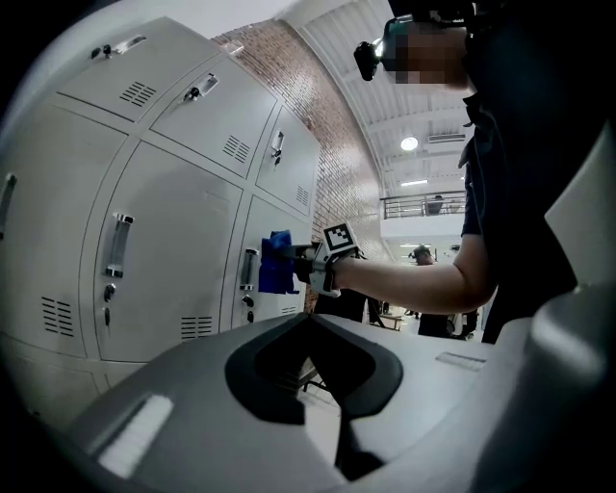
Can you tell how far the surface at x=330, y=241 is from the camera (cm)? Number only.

30.1

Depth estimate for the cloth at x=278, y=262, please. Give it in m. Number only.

0.346

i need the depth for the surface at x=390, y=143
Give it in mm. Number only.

3677

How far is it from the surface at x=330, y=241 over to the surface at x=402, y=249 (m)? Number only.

5.476

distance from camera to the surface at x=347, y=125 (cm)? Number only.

262.5

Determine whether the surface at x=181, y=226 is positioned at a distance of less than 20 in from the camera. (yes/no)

Yes

